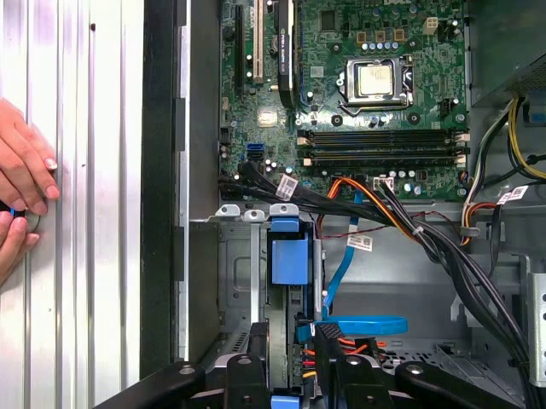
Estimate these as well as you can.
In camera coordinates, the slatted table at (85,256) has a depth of 38.8 cm.
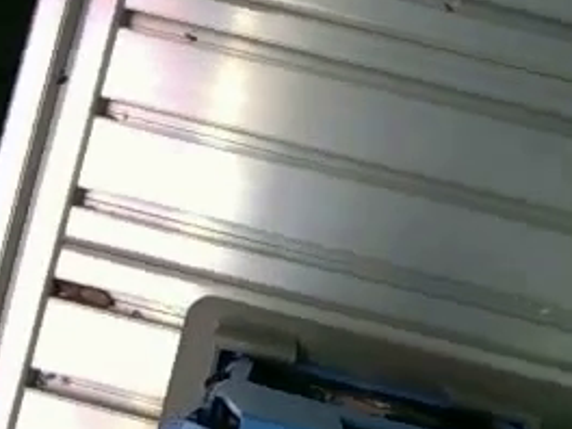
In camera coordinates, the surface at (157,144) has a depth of 36.9 cm.
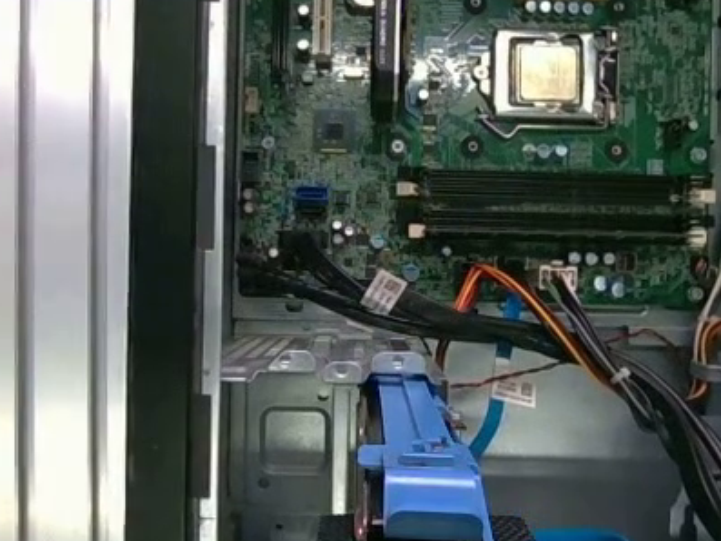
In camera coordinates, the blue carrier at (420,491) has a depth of 12.6 cm.
